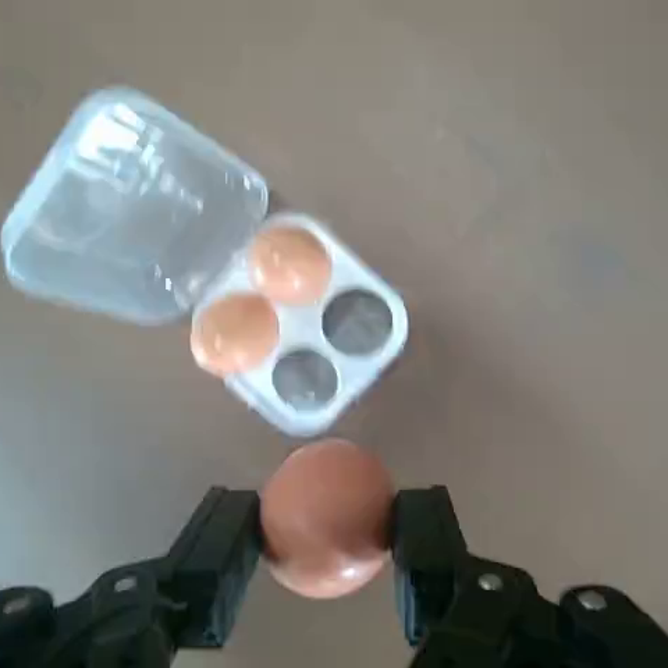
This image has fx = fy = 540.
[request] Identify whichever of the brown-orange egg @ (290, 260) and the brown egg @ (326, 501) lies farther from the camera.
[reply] brown-orange egg
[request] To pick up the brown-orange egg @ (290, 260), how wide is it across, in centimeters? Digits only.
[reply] 4.3
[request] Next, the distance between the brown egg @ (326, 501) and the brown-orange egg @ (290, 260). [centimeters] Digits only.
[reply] 17.2
